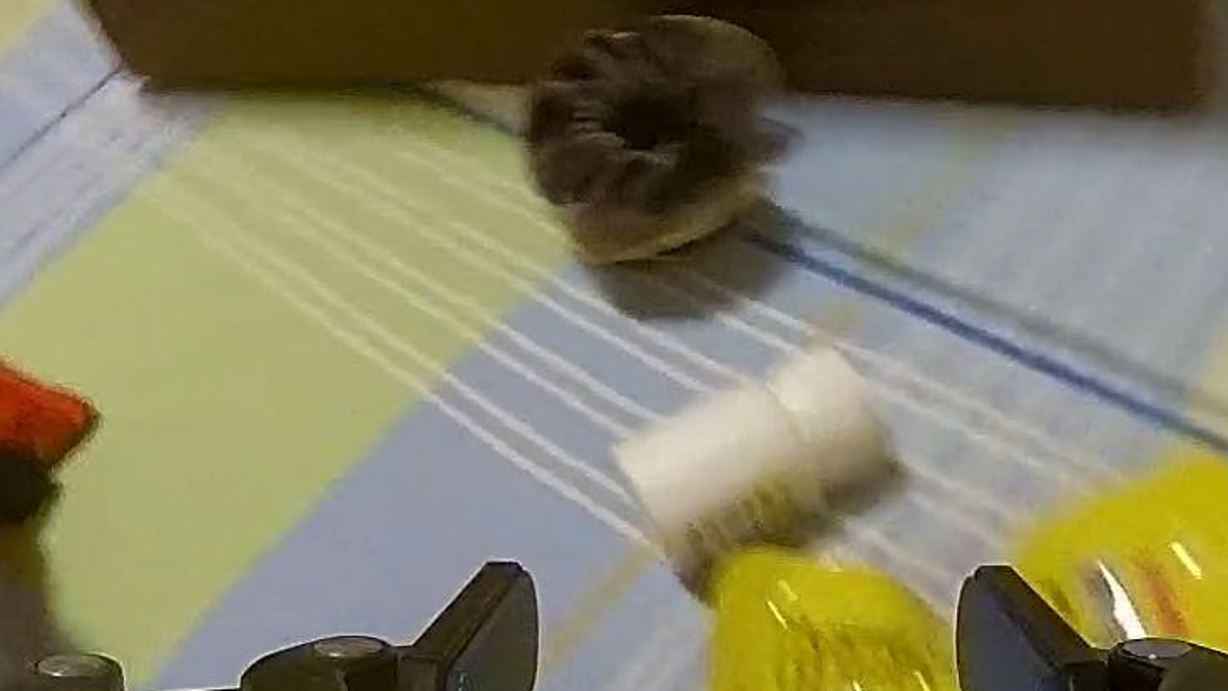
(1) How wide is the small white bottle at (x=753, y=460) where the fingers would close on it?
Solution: Approximately 3.0 centimetres.
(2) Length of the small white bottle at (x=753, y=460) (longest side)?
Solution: Approximately 4.7 centimetres.
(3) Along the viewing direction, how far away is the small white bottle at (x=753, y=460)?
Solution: Approximately 22.7 centimetres.
